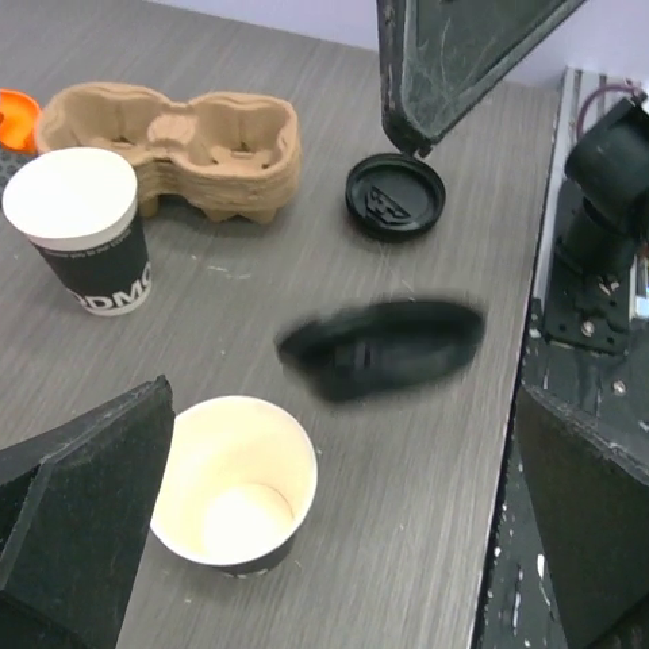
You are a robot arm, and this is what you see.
1. Could you tell me the width of the cup @ (72,189)? A rough figure will do.
8 cm.
2. Which lies at a shorter distance from the camera: the lid @ (394,188) or the cup @ (72,189)?
The cup.
3. Tell me the distance between the cup @ (72,189) and the lid @ (394,188). A rough figure will do.
28 cm.
4. Please tell me how long the cup @ (72,189) is. A rough figure will do.
12 cm.
